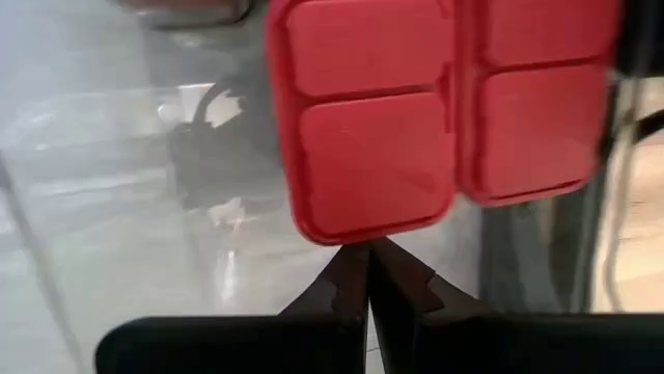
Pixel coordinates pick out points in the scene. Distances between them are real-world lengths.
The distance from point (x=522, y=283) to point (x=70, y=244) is 24.1 centimetres.
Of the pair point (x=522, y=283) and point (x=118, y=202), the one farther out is point (x=522, y=283).
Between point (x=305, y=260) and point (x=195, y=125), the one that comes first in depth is point (x=195, y=125).
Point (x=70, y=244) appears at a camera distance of 15.7 centimetres.
